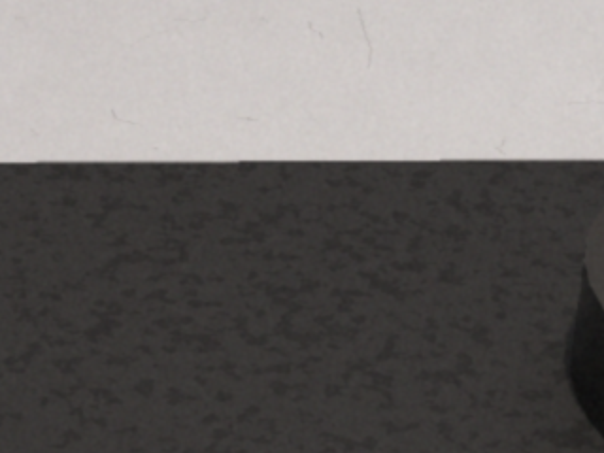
Please report the distance between the lens and the spot at pixel <61, 134>. Use mm. A rough figure will do. Digits only. -> 561
please estimate depth for the spot at pixel <184, 61>
Use mm. A rough figure will do. Digits only. -> 592
What's the distance to the spot at pixel <493, 402> from the camera position? Use mm. A rough figure will do. Digits only. -> 486
How far does the spot at pixel <319, 36> lie from the point of view of this shot? Use mm. A rough figure will do. Digits only. -> 606
What depth would a depth sensor at the camera report for the spot at pixel <455, 255>? Use mm. A rough figure will do. Digits only. -> 529
I'd like to know which is nearer the camera: the spot at pixel <387, 421> or the spot at pixel <352, 161>. -> spot at pixel <387, 421>
For the log: distance between the spot at pixel <319, 36> and the spot at pixel <387, 421>? Use mm. A rough figure will do. Digits only. -> 149
Say how far the spot at pixel <352, 161> is from the spot at pixel <184, 61>. Use mm. A rough figure will do. Digits only. -> 55
